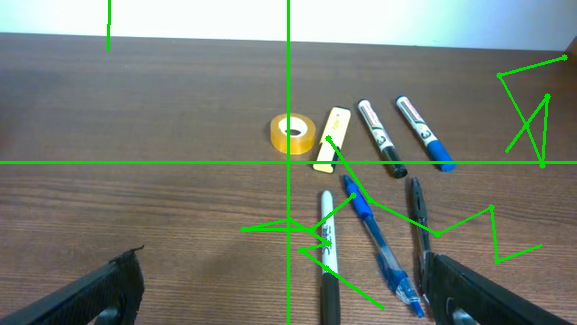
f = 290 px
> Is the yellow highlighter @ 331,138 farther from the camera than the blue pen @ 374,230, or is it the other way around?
the yellow highlighter
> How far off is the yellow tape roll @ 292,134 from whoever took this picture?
35.9 cm
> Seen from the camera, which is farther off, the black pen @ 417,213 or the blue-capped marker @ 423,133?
the blue-capped marker
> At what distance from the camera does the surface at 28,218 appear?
26.7 cm
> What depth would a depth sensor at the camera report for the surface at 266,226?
26.8 cm
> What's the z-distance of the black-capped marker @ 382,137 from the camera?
34.2 cm
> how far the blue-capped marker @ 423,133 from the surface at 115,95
42.2 cm
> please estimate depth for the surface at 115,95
41.9 cm
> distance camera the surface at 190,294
22.3 cm
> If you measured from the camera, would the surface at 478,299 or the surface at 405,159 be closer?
the surface at 478,299
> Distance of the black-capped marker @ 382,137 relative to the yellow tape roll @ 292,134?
10.7 cm
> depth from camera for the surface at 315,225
27.0 cm
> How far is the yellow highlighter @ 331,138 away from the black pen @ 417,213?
12.4 cm
